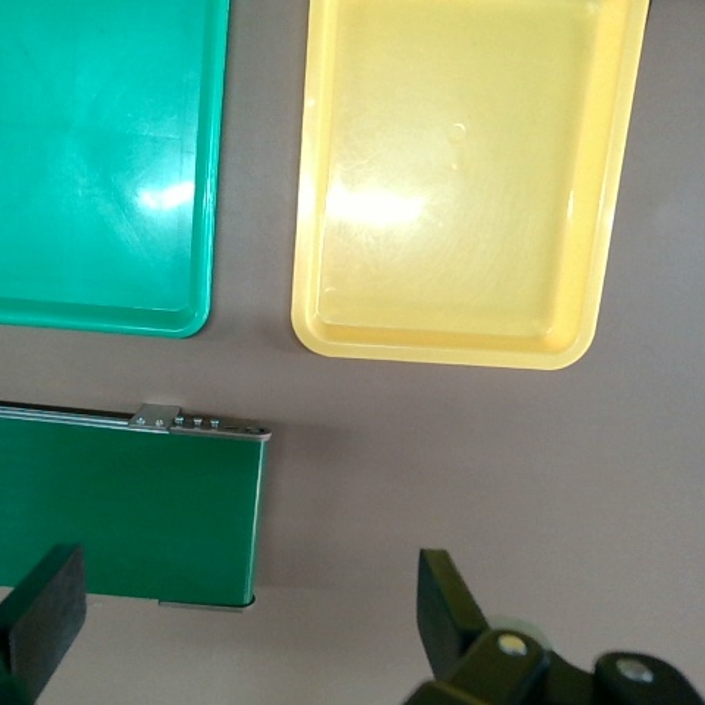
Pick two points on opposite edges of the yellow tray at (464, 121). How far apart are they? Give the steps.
True span ≈ 26.1 cm
Opposite edges: (302, 167), (617, 186)
Apparent span = √((617 - 302)² + (186 - 167)²) = 316 px
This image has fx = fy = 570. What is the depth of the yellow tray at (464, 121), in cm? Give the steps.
Depth = focal length · true span / apparent span = 570 · 26.1 / 316 = 47.1 cm
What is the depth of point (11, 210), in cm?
49.0
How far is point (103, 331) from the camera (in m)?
0.487
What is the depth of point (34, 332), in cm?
51.1
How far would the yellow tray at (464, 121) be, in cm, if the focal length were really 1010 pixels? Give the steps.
Depth = focal length · true span / apparent span = 1010 · 26.1 / 316 = 83.4 cm
